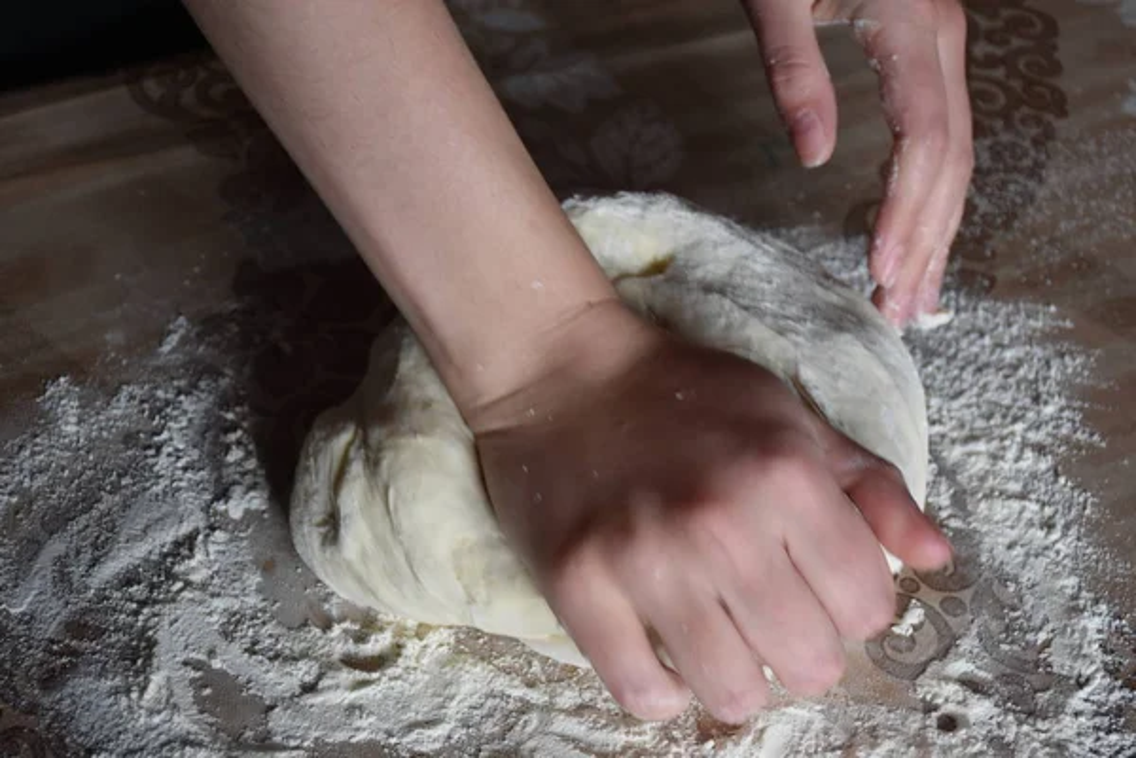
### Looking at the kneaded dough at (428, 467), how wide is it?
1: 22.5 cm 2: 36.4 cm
1

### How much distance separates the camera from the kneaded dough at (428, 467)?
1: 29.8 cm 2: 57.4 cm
2

